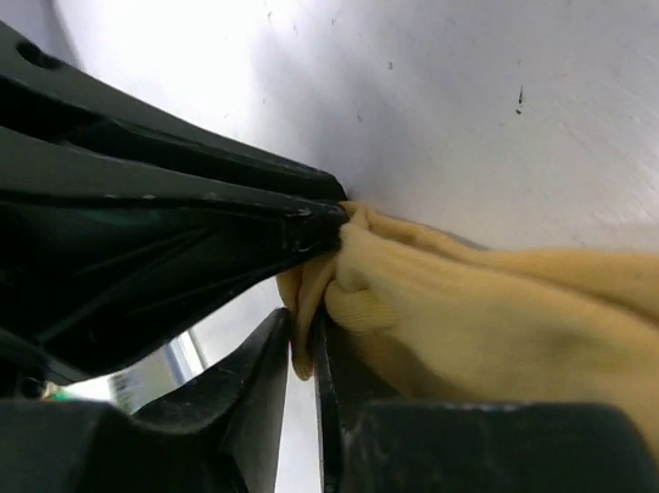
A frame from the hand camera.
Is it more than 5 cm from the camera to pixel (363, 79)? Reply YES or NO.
YES.
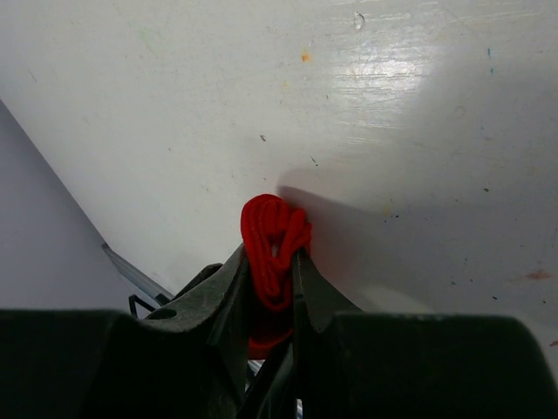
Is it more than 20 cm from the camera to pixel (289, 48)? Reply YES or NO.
NO.
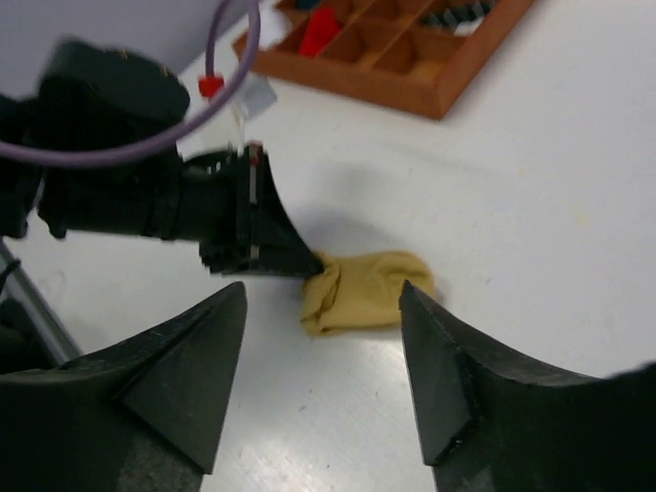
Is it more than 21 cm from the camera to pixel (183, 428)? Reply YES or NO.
NO.
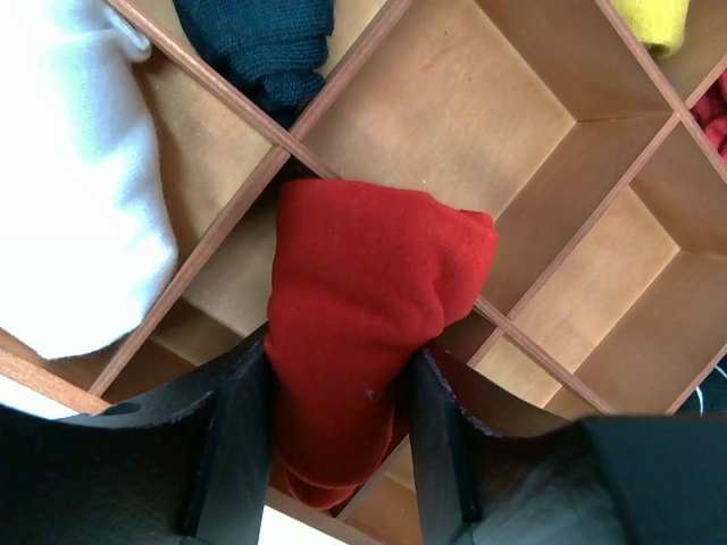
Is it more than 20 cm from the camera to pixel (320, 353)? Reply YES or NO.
NO.
